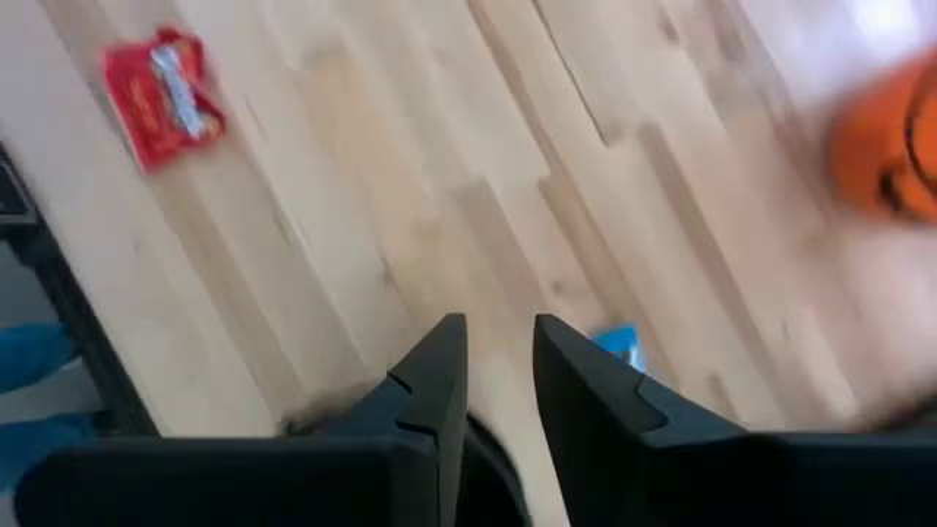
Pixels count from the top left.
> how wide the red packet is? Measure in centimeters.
5.9 cm
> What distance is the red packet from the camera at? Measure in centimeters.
30.4 cm
